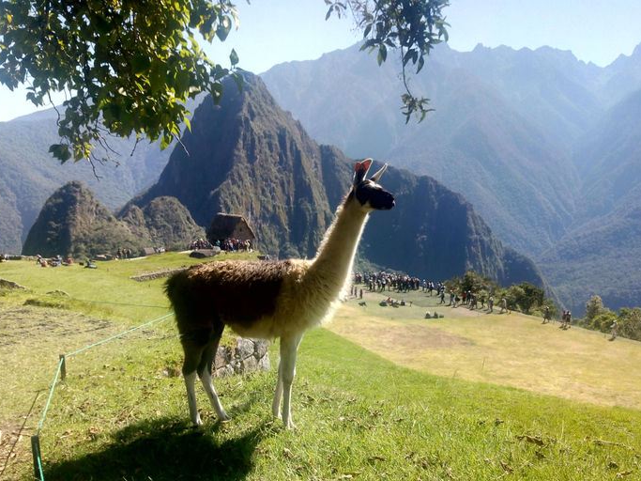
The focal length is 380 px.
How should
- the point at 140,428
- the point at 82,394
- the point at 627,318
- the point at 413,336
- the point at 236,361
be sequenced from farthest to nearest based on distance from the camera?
the point at 627,318 > the point at 413,336 > the point at 236,361 > the point at 82,394 > the point at 140,428

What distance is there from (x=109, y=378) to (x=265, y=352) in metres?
2.71

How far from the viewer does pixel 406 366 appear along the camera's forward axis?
13346 mm

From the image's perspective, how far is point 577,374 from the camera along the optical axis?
1360cm

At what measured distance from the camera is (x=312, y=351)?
12010mm

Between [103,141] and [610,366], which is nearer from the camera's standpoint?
[103,141]

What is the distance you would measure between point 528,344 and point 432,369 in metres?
7.74

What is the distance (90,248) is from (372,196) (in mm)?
83138

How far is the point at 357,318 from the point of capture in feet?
76.0

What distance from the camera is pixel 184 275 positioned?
4342 millimetres

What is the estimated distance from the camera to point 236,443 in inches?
148

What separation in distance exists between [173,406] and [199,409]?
0.35m

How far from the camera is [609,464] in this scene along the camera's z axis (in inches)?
139

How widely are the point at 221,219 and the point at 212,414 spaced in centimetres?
4418

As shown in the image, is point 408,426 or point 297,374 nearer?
point 408,426

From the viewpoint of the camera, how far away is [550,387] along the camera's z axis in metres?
12.0

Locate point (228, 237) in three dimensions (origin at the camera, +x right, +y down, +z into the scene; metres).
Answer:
(-10.70, -0.36, 45.27)

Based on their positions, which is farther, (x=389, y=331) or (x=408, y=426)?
(x=389, y=331)

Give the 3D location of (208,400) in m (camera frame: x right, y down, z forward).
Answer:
(-1.40, 2.01, 4.88)

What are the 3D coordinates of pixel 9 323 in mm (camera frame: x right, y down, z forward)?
(-6047, 1623, 7681)

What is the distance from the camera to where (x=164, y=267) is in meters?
23.0

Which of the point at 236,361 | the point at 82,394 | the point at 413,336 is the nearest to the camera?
the point at 82,394

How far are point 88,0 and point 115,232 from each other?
8562cm
